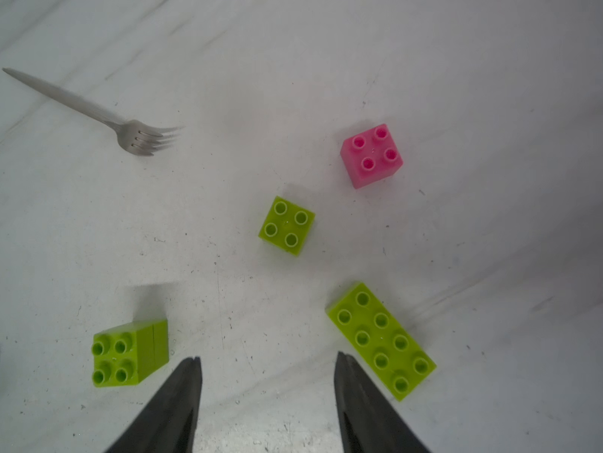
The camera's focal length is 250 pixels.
Seen from the camera, the small lime brick at pixel [129, 350] lies at a depth of 16.3 centimetres.
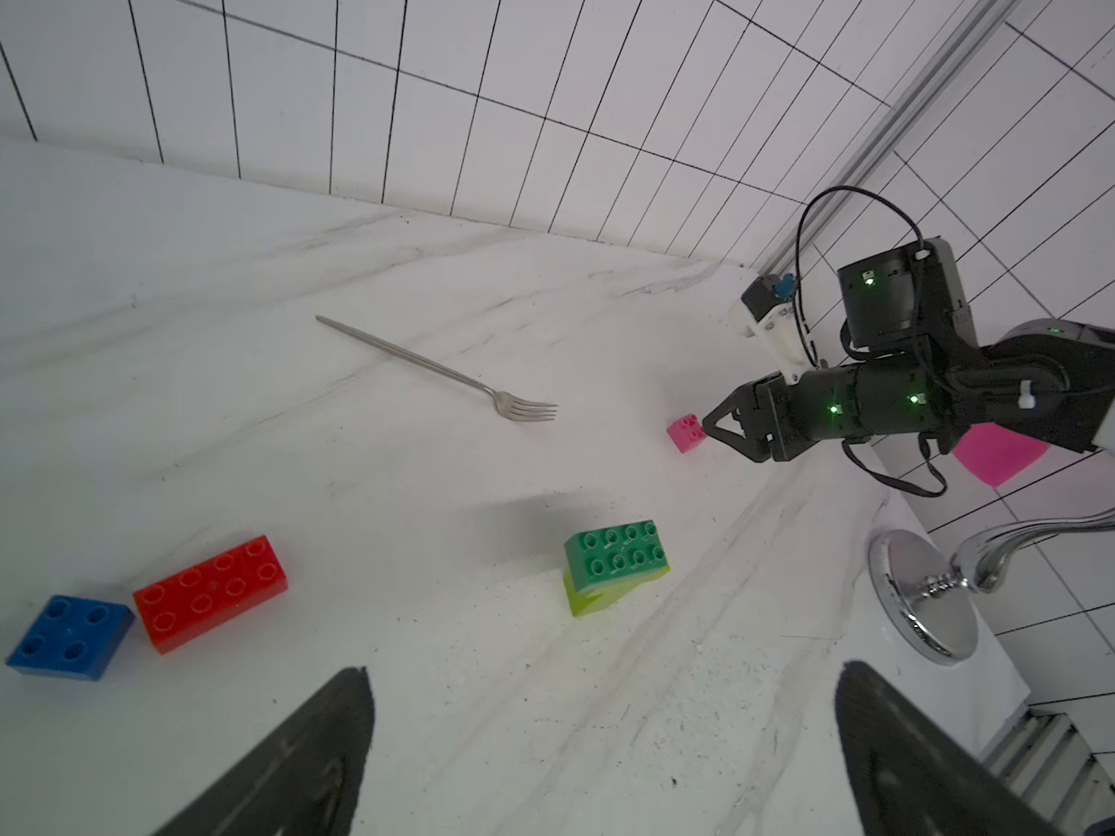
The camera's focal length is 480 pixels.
Seen from the camera, the silver fork lies at a depth of 45.8 centimetres.
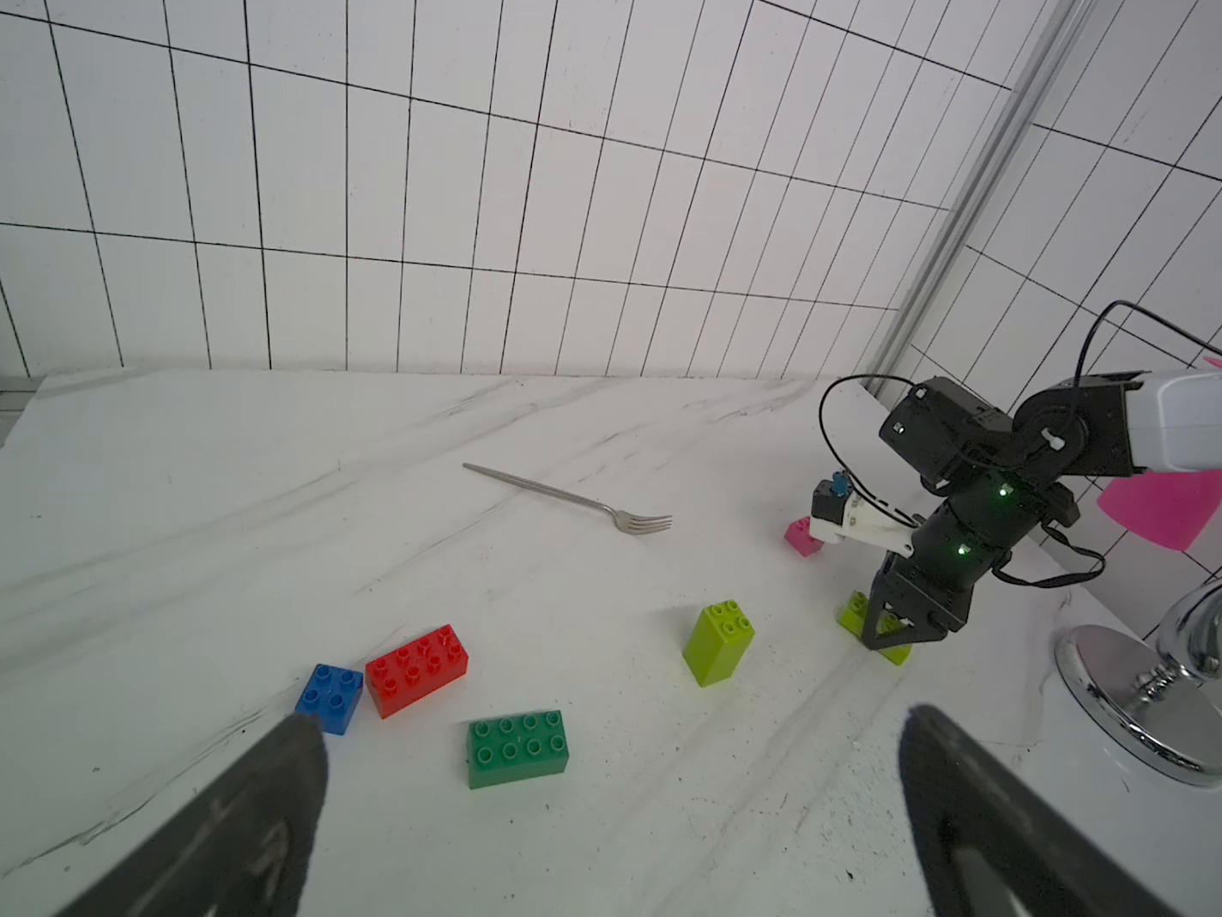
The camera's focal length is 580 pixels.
Seen from the camera, the blue brick at pixel [332, 689] lies at a depth of 37.3 centimetres.
